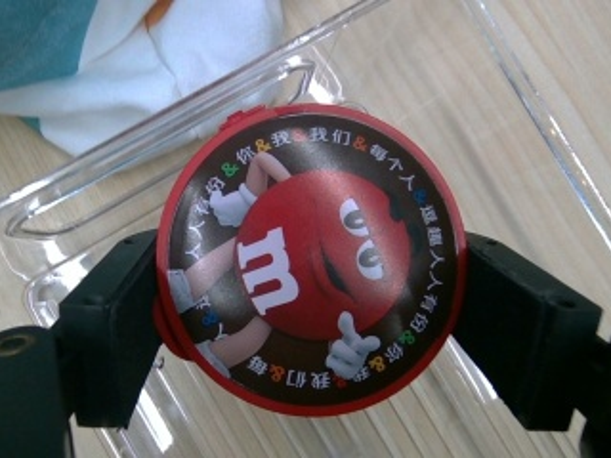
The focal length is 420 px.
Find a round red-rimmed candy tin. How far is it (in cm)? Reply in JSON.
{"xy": [310, 235], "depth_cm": 7.4}
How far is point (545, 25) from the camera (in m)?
0.183
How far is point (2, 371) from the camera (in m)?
0.055
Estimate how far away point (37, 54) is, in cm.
11.6
